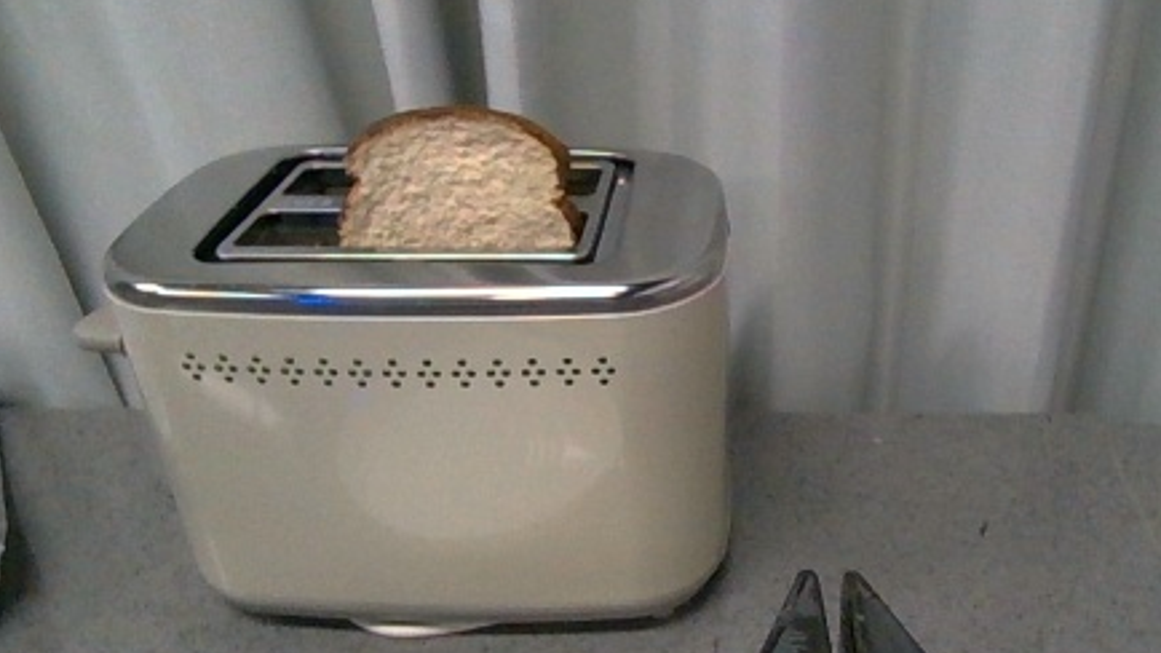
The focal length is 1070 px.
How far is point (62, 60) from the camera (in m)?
0.59
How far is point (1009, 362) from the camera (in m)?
0.64
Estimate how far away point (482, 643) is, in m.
0.49
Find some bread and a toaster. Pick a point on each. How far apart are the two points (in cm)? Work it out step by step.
Bread: at (453, 180), depth ≈ 43.5 cm
Toaster: at (410, 440), depth ≈ 42.9 cm
Gap in the image plane ≈ 10.7 cm
Depth gap = 43.5 - 42.9 = 0.6 cm
Distance = √(gap in the image plane² + depth gap²) = √(10.7² + 0.6²) = 10.7 cm
